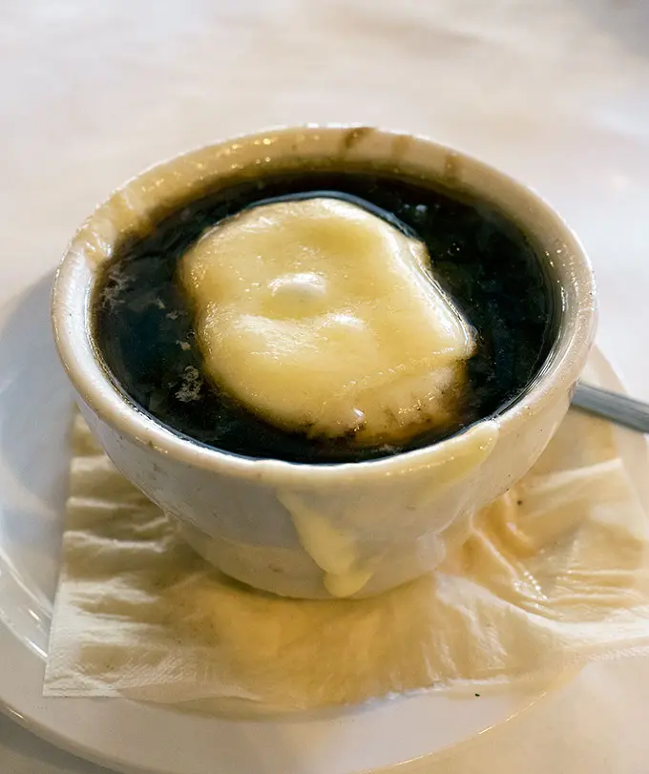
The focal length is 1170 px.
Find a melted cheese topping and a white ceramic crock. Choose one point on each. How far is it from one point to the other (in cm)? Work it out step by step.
Melted cheese topping: at (325, 321), depth ≈ 25.2 cm
White ceramic crock: at (346, 496), depth ≈ 21.7 cm
Offset in the image plane ≈ 3.5 cm
Depth offset = 25.2 − 21.7 = 3.5 cm
Straight-line distance = √(offset in the image plane² + depth offset²) = √(3.5² + 3.5²) = 4.9 cm
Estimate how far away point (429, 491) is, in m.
0.222
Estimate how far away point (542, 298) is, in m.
0.266
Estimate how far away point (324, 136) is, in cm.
30.1
